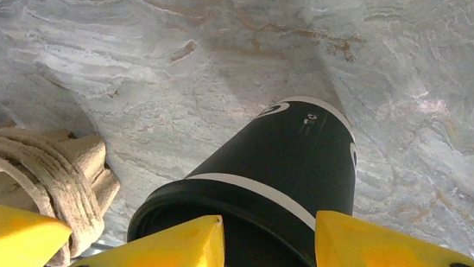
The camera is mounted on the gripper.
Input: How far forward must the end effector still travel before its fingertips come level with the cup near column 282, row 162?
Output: roughly 1.6 in
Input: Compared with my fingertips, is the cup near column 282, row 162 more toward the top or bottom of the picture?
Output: top
